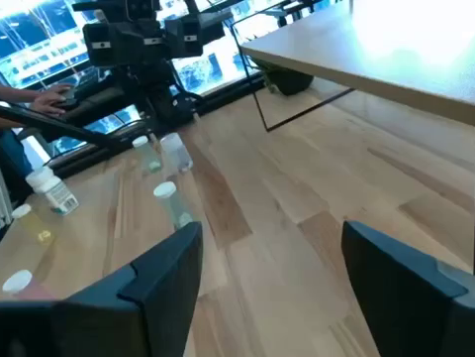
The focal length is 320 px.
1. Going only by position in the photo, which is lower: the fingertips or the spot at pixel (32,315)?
the spot at pixel (32,315)
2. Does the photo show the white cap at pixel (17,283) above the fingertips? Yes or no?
no
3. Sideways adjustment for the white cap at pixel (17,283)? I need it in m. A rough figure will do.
0.25 to the left
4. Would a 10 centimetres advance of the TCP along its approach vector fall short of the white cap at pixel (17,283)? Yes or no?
yes
